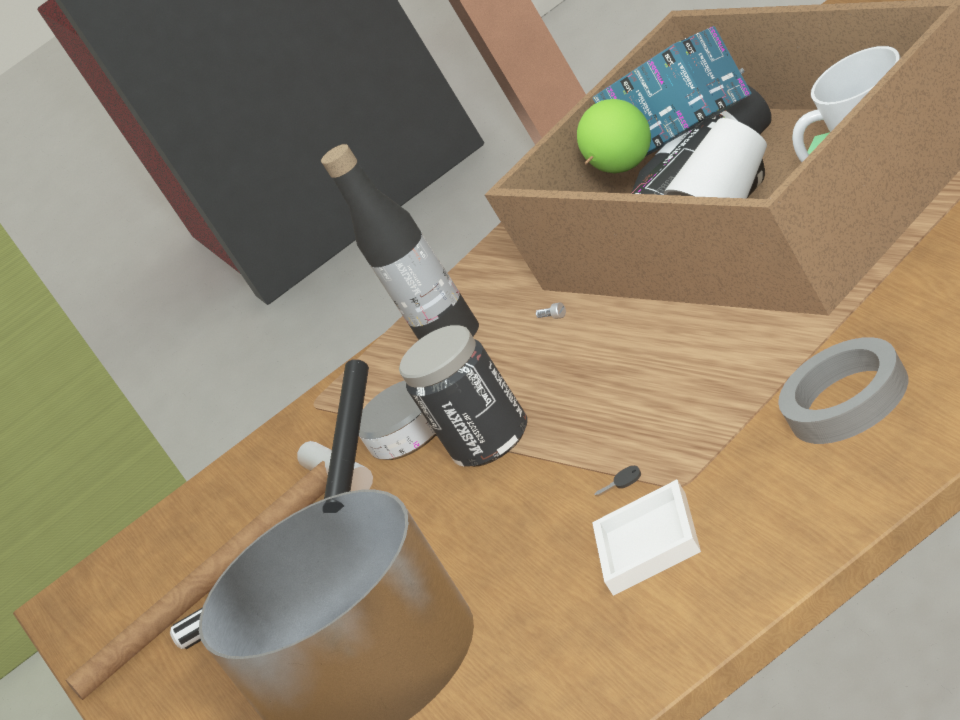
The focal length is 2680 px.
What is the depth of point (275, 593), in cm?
229.9
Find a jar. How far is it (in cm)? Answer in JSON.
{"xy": [463, 396], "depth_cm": 238.5}
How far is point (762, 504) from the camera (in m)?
2.151
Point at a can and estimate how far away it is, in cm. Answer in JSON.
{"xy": [394, 424], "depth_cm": 250.1}
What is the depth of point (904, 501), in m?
2.055
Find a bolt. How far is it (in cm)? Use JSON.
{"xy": [552, 311], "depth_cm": 257.3}
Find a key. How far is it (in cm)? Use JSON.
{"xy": [622, 479], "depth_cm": 228.1}
